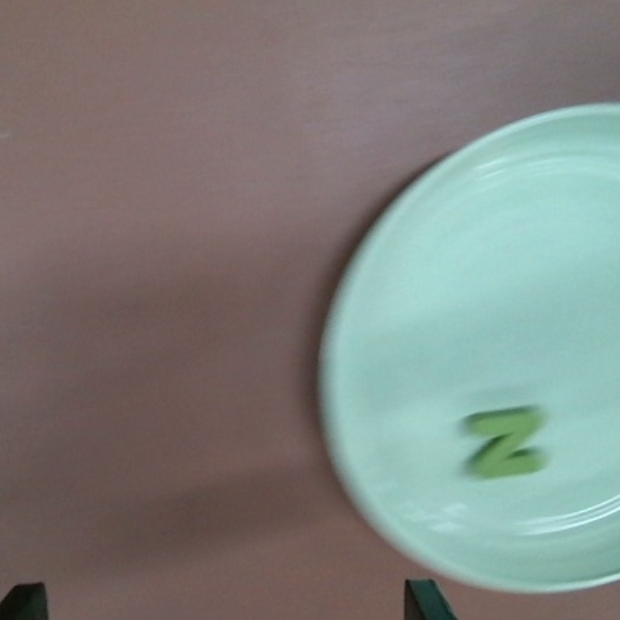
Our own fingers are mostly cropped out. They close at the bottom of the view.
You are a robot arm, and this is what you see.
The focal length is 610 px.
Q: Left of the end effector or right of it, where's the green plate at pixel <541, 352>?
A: Confirmed: right.
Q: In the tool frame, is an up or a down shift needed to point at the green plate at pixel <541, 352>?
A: Move the gripper up.
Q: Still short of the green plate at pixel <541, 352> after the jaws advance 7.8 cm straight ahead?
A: Yes
